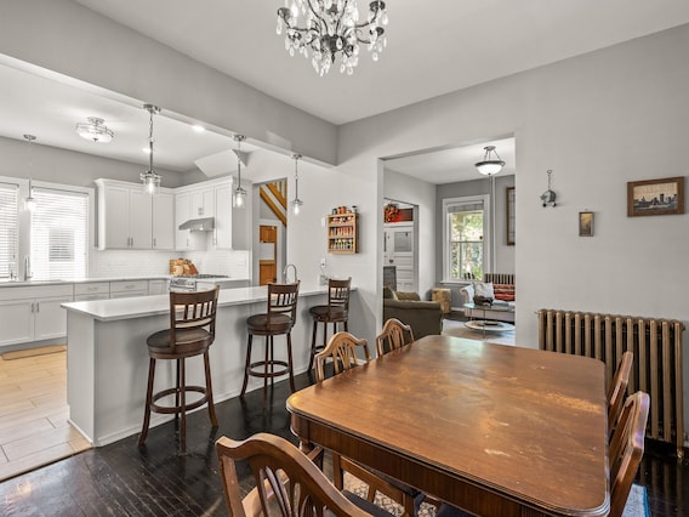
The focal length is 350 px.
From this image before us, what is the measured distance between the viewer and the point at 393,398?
1.37 m

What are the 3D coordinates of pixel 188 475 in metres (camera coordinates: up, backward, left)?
(-1.31, -2.13, 0.94)

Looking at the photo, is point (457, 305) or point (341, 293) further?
point (457, 305)

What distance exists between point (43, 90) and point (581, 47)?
4876 millimetres

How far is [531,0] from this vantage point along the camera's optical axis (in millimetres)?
2269

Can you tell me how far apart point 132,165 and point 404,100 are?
16.3ft

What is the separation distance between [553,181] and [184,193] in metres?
5.72

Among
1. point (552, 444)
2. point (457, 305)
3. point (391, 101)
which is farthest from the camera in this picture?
point (457, 305)

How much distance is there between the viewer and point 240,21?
2458mm

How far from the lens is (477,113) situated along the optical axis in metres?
3.39

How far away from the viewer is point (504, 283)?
7.18 m

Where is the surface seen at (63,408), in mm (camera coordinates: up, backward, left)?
(-1282, -3006, 2403)

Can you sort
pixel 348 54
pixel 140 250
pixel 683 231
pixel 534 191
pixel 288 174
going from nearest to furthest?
pixel 348 54
pixel 683 231
pixel 534 191
pixel 288 174
pixel 140 250

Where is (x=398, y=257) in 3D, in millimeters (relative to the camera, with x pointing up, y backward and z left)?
(13, -8181, -1244)

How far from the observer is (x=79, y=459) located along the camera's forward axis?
2.27m

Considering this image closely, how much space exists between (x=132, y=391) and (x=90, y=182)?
456 cm

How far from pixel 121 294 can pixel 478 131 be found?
550cm

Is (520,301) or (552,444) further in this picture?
(520,301)

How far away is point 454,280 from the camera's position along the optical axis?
26.6 feet

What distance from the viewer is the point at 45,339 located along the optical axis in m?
4.85

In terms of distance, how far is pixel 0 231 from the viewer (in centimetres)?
492

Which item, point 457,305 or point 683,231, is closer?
point 683,231

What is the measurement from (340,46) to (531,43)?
182 cm
